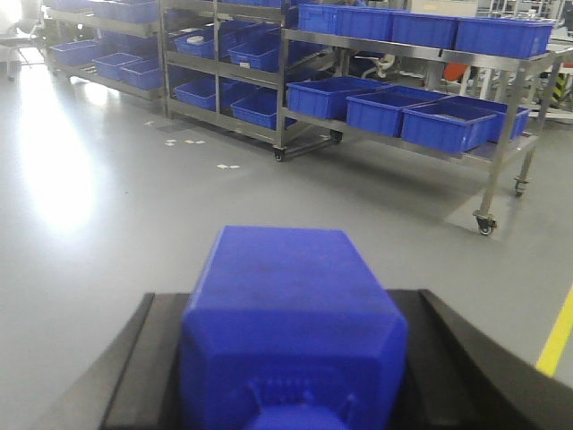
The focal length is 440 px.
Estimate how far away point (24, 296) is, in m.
1.670
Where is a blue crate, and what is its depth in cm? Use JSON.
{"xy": [448, 127], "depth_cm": 214.8}
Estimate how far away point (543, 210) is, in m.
2.529
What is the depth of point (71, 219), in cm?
218.5
